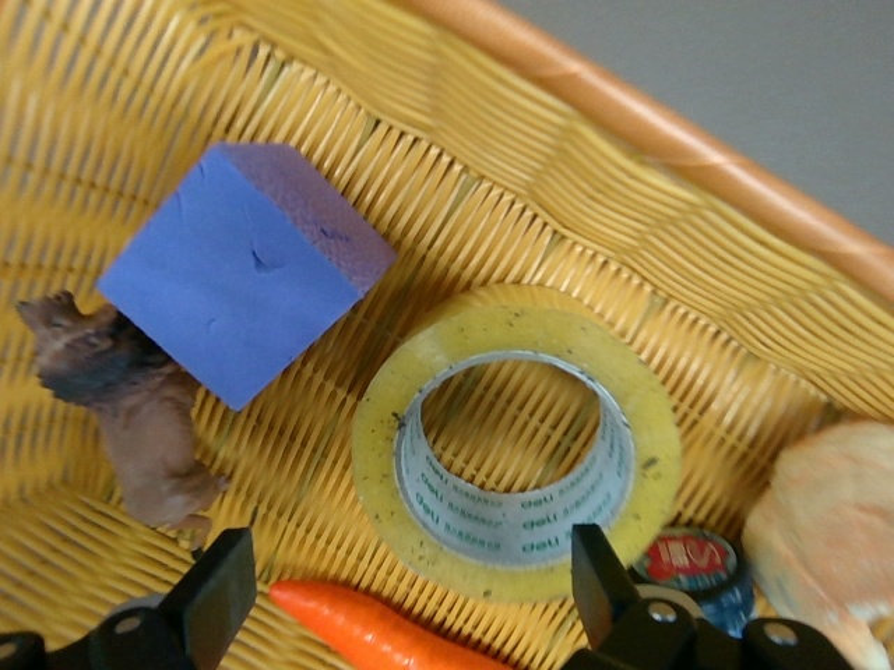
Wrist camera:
Would turning the camera left swing it away from or toward the purple cube at pixel (256,257)? -> toward
Imagine walking toward the camera from a point far beyond both objects along its line of sight. Which would you reach first, the purple cube at pixel (256,257) or the carrot? -> the carrot
Leaving out the nearer of the purple cube at pixel (256,257) and the carrot to the camera, is the carrot the one left? -> yes
Judging by the camera image, is 'the gripper is not to the left of the purple cube at pixel (256,257)' true or false? -> true
